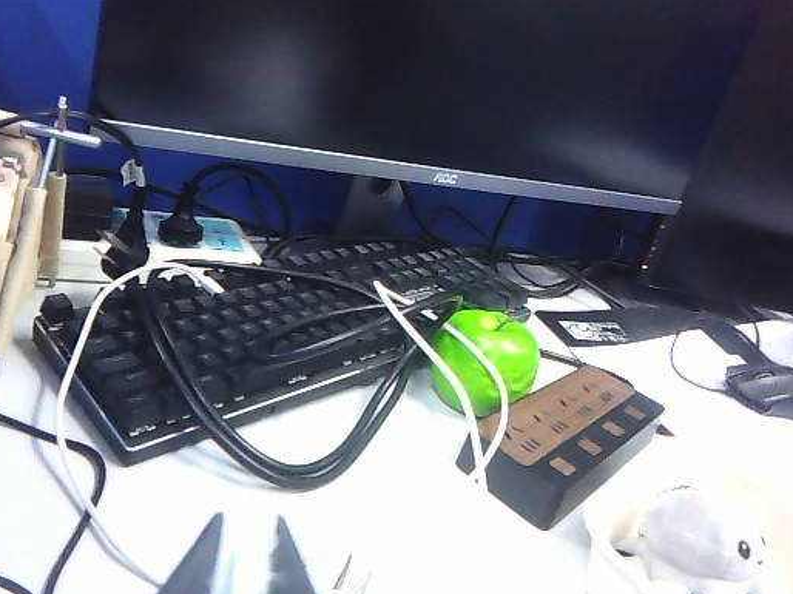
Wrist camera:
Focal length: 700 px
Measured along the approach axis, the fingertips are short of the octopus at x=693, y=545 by 0.187 m.
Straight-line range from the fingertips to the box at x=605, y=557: 0.333 m.
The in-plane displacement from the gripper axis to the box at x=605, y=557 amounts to 0.155 m to the right and 0.236 m down.
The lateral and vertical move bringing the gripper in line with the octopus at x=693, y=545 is 0.208 m to the right and 0.243 m down.
